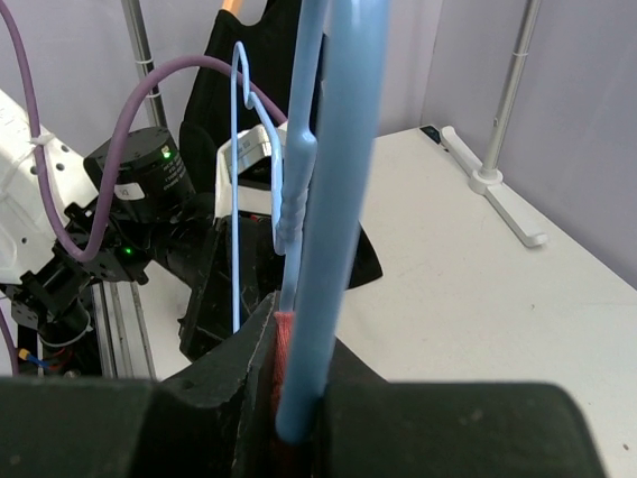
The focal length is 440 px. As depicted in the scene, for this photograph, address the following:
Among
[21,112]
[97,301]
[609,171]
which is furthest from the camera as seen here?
[609,171]

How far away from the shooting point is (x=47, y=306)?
0.492m

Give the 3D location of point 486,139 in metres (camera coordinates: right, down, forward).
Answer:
(0.337, -0.199, 0.895)

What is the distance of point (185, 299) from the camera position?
0.644m

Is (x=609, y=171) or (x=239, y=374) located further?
(x=609, y=171)

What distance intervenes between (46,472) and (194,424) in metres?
0.016

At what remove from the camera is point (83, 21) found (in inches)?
25.38

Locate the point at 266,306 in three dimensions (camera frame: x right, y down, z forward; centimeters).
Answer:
(-1.5, 2.0, 12.9)

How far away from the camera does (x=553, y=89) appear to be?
729 millimetres

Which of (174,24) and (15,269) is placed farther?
(174,24)

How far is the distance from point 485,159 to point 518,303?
0.297 metres

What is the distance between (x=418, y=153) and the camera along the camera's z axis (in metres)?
0.949

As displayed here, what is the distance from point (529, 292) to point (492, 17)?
490mm

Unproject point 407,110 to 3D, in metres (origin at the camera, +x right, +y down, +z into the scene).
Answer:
(0.204, -0.294, 1.023)

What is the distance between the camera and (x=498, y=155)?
807 millimetres

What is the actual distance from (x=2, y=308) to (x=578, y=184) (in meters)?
0.928

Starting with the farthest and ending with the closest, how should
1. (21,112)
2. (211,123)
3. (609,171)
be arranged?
(609,171) > (211,123) > (21,112)

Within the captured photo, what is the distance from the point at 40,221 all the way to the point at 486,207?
0.707 m

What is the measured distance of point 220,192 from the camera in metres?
0.293

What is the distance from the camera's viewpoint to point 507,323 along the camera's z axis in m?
0.624

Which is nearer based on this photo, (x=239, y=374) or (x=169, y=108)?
(x=239, y=374)

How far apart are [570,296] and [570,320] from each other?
48 mm

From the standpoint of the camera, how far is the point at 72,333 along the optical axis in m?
0.560
